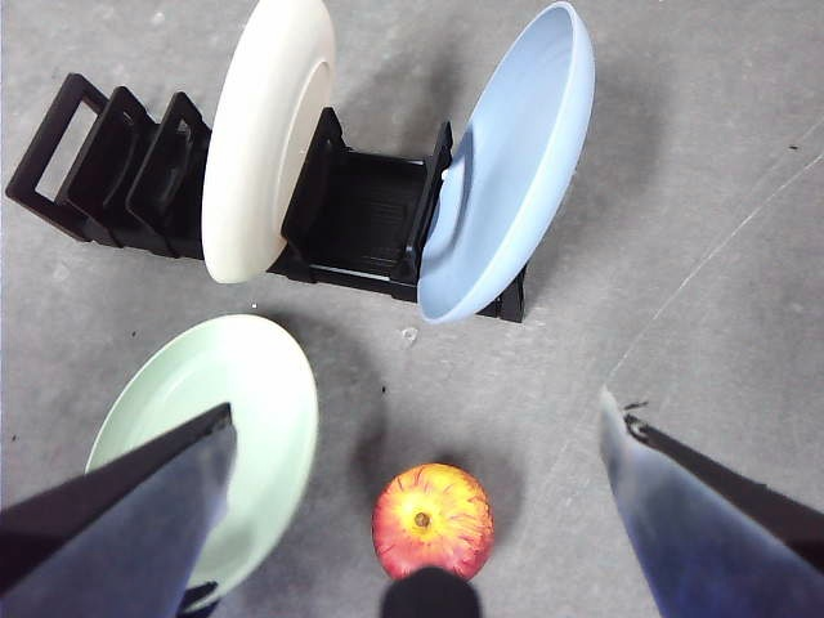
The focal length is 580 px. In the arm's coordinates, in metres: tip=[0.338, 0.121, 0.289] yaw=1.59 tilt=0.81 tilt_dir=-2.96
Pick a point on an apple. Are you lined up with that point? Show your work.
Apple: pixel (433, 522)
Where the gripper would land if lowered straight down: (480, 509)
Error right in the picture ≈ -0.026 m
Error up in the picture ≈ -0.006 m
Picture right, in the arm's axes = (cos(yaw), sin(yaw)) = (cos(1.59), sin(1.59)) = (-0.019, 1.000)
Picture up, in the arm's axes = (-sin(yaw), cos(yaw)) = (-1.000, -0.019)
Move = error right × picture right + error up × picture up = -0.026 × (-0.019, 1.000) + (-0.006) × (-1.000, -0.019) = (0.006, -0.026) m
Goal = tip + move = (0.338, 0.121) + (0.006, -0.026) = (0.344, 0.095) m
Distance to move = √(0.006² + (-0.026)²) = 0.027 m
Lined up (within 0.02 m)? 0.027 ≥ 0.02, so no
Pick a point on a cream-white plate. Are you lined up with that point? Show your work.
Cream-white plate: pixel (264, 135)
Where the gripper would land if lowered straight down: (480, 509)
Error right in the picture ≈ -0.098 m
Error up in the picture ≈ 0.173 m
Picture right, in the arm's axes = (cos(yaw), sin(yaw)) = (cos(1.59), sin(1.59)) = (-0.019, 1.000)
Picture up, in the arm's axes = (-sin(yaw), cos(yaw)) = (-1.000, -0.019)
Move = error right × picture right + error up × picture up = -0.098 × (-0.019, 1.000) + 0.173 × (-1.000, -0.019) = (-0.171, -0.101) m
Goal = tip + move = (0.338, 0.121) + (-0.171, -0.101) = (0.167, 0.020) m
Distance to move = √((-0.171)² + (-0.101)²) = 0.199 m
Lined up (within 0.02 m)? 0.199 ≥ 0.02, so no
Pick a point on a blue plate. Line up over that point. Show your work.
Blue plate: pixel (509, 166)
Where the gripper would land if lowered straight down: (480, 509)
Error right in the picture ≈ 0.028 m
Error up in the picture ≈ 0.209 m
Picture right, in the arm's axes = (cos(yaw), sin(yaw)) = (cos(1.59), sin(1.59)) = (-0.019, 1.000)
Picture up, in the arm's axes = (-sin(yaw), cos(yaw)) = (-1.000, -0.019)
Move = error right × picture right + error up × picture up = 0.028 × (-0.019, 1.000) + 0.209 × (-1.000, -0.019) = (-0.210, 0.024) m
Goal = tip + move = (0.338, 0.121) + (-0.210, 0.024) = (0.128, 0.145) m
Distance to move = √((-0.210)² + 0.024²) = 0.211 m
Lined up before the move (within 0.02 m)? 0.211 ≥ 0.02, so no
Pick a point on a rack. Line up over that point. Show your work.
Rack: pixel (367, 224)
Where the gripper would land if lowered straight down: (480, 509)
Error right in the picture ≈ -0.084 m
Error up in the picture ≈ 0.220 m
Picture right, in the arm's axes = (cos(yaw), sin(yaw)) = (cos(1.59), sin(1.59)) = (-0.019, 1.000)
Picture up, in the arm's axes = (-sin(yaw), cos(yaw)) = (-1.000, -0.019)
Move = error right × picture right + error up × picture up = -0.084 × (-0.019, 1.000) + 0.220 × (-1.000, -0.019) = (-0.218, -0.088) m
Goal = tip + move = (0.338, 0.121) + (-0.218, -0.088) = (0.120, 0.033) m
Distance to move = √((-0.218)² + (-0.088)²) = 0.235 m
Lined up before the move (within 0.02 m)? 0.235 ≥ 0.02, so no
